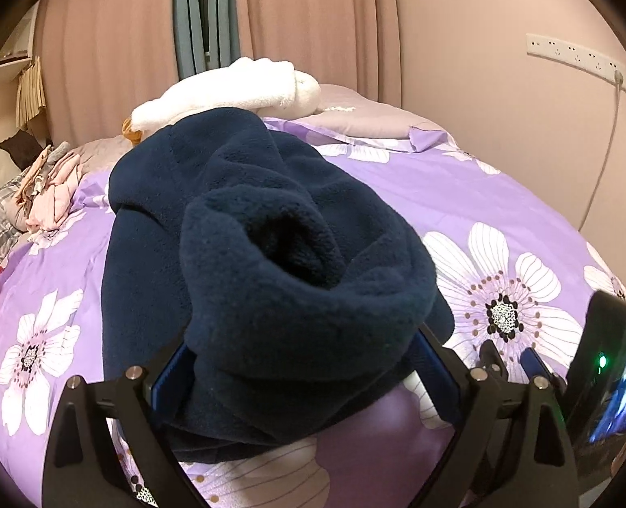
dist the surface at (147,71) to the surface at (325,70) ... 1009 mm
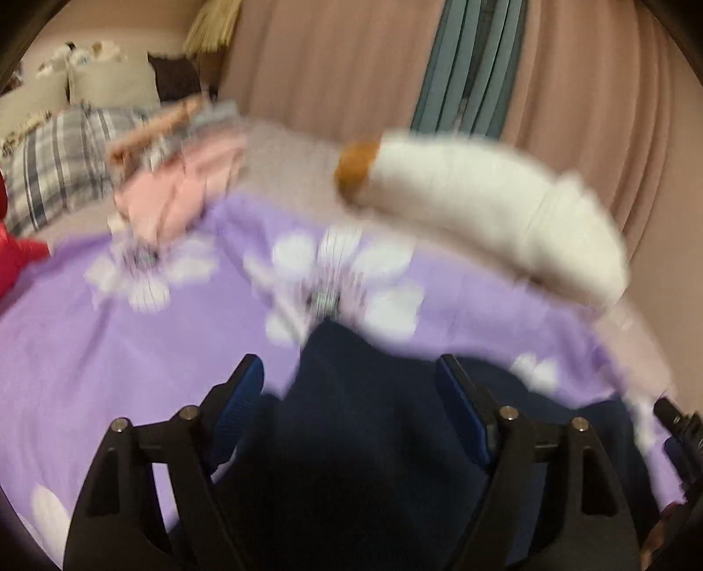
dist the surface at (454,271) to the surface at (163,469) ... 380 mm
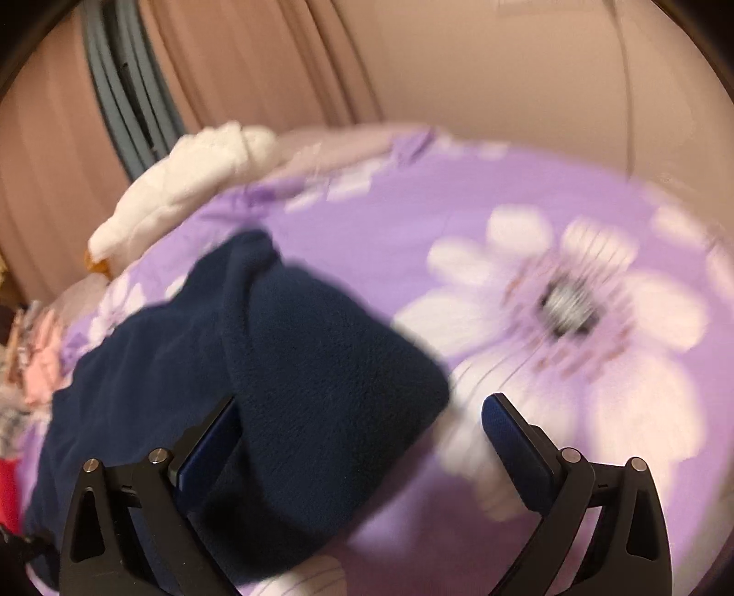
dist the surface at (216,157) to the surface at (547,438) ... 680 mm
